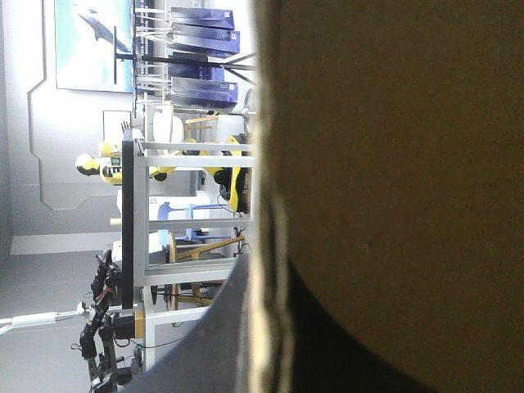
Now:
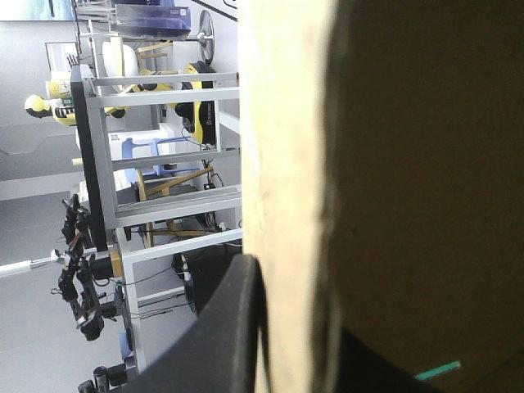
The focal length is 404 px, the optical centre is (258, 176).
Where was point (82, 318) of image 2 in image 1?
[97, 379]
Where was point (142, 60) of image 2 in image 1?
[189, 130]
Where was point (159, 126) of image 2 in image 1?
[196, 193]
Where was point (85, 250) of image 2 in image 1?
[110, 308]
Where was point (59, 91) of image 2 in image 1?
[110, 150]
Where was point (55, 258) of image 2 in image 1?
[81, 311]
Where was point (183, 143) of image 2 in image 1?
[218, 210]
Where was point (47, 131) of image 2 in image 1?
[92, 190]
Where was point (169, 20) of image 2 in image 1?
[218, 93]
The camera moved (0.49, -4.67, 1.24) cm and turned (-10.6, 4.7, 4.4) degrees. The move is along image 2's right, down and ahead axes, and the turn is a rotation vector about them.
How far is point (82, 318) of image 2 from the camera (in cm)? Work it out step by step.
In image 1: (97, 379)
Lens distortion: small
Without the rotation = (97, 379) rotated by (10.6, -4.7, -4.4) degrees = (84, 310)
Parallax in y = 310 − 318 = -8 px, too small to triangulate
Estimated depth ≈ 244.8 cm
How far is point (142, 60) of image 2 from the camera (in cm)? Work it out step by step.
In image 1: (189, 130)
Lens distortion: small
Without the rotation = (189, 130) rotated by (10.6, -4.7, -4.4) degrees = (144, 57)
Parallax in y = 57 − 60 = -3 px, too small to triangulate
Estimated depth ≈ 553.6 cm
